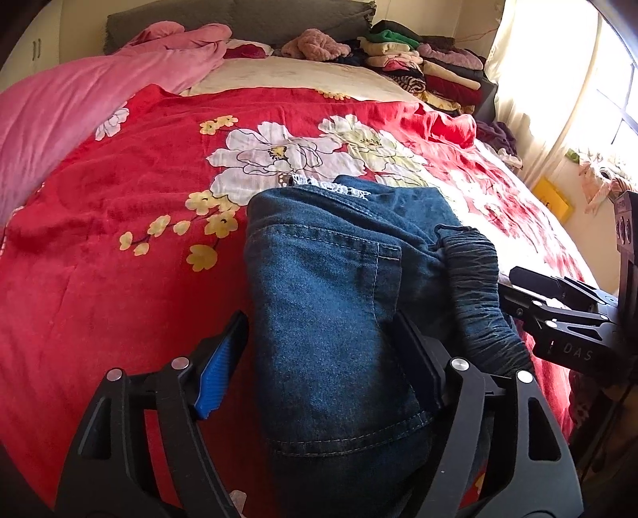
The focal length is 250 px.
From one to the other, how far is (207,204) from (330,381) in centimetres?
16.6

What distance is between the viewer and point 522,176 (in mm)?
1145

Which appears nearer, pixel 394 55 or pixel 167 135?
pixel 167 135

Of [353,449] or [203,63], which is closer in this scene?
[353,449]

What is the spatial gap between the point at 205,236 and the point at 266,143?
0.459 ft

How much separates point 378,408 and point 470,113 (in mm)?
2006

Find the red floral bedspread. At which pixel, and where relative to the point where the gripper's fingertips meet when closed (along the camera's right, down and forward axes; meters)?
(119, 287), offset (-0.140, -0.012, -0.001)

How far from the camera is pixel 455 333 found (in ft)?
0.342

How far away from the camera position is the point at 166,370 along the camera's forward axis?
6.4 cm

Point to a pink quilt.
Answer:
(71,104)

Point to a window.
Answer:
(598, 80)

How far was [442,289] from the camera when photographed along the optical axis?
11.5 centimetres

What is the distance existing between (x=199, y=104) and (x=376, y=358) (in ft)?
1.516

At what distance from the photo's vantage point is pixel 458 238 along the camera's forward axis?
5.01 inches

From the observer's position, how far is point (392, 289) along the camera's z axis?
0.383ft

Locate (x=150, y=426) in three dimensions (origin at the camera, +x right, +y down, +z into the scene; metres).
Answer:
(-0.089, 0.091, 0.083)

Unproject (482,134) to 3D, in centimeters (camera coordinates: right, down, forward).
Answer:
(104.1, -76.3, 116.4)

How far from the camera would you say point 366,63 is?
130.9 cm

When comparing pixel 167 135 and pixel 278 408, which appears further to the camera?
pixel 167 135

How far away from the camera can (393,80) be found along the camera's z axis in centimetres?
123.7

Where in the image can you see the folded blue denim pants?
(330,302)
